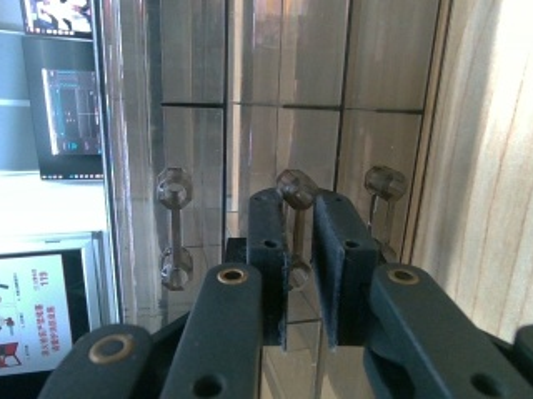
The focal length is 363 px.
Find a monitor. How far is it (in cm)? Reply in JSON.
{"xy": [67, 103], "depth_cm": 166.5}
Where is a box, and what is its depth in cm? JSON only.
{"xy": [282, 85], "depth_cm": 8.9}
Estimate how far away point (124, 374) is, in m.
0.050
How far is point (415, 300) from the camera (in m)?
0.064
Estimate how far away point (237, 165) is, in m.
0.092
